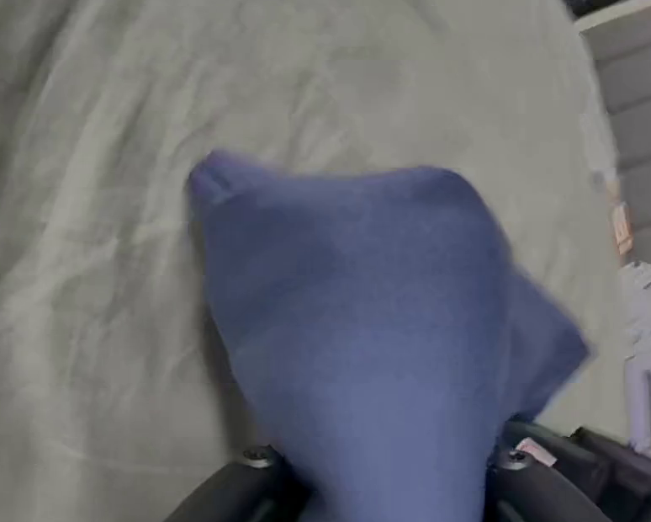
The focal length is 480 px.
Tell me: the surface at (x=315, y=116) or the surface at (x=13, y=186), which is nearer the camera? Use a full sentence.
Between the surface at (x=13, y=186) and the surface at (x=315, y=116), the nearer to the camera turns out to be the surface at (x=13, y=186).
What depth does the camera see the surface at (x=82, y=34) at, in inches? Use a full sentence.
The estimated depth of the surface at (x=82, y=34) from the camera is 4.3 inches.
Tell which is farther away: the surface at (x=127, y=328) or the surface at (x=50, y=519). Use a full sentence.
Of the two, the surface at (x=127, y=328) and the surface at (x=50, y=519), the farther is the surface at (x=127, y=328).
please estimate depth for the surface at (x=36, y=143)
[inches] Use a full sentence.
The range from the camera to the surface at (x=36, y=143) is 3.9 inches.
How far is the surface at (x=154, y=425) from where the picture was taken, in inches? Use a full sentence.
The scene depth at the surface at (x=154, y=425) is 4.5 inches.
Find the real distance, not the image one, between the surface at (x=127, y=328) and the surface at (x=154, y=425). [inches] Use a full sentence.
The Euclidean distance from the surface at (x=127, y=328) to the surface at (x=154, y=425) measures 1.0 inches.
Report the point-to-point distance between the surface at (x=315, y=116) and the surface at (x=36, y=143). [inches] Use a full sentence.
The Euclidean distance from the surface at (x=315, y=116) to the surface at (x=36, y=143) measures 4.2 inches.
